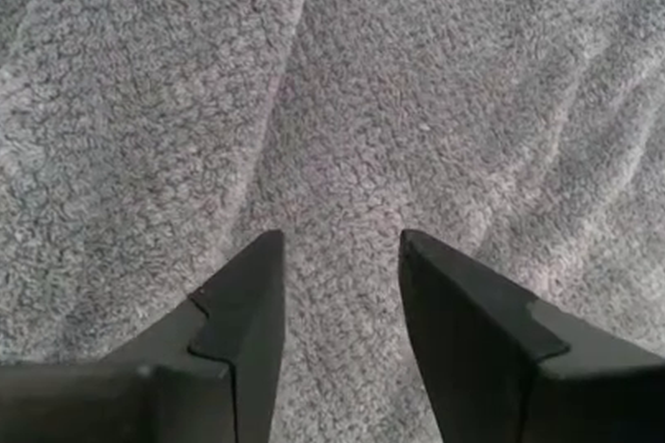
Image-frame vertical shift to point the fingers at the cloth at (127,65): Up.
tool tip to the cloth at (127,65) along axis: 12.4 centimeters.
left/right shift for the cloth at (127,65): 8.1 centimeters left.
